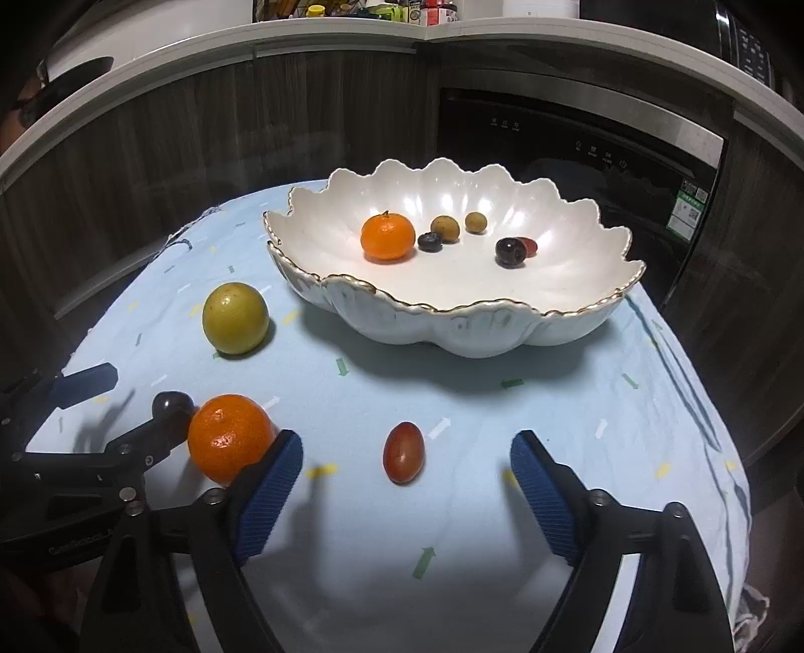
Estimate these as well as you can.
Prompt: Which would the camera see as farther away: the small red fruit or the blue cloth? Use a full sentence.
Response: Of the small red fruit and the blue cloth, the more remote from the camera is the blue cloth.

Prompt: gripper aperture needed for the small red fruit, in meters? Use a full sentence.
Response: To grasp the small red fruit, the gripper must open about 0.019 metres.

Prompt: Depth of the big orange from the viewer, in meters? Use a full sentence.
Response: Along the camera's viewing axis, the big orange is 0.114 metres out.

